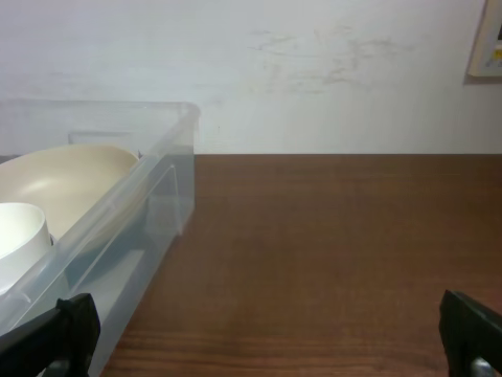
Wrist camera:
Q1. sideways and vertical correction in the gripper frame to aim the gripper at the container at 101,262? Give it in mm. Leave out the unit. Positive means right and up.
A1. (-108, -69)

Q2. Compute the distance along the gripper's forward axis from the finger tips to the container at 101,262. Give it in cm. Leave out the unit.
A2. 11.4

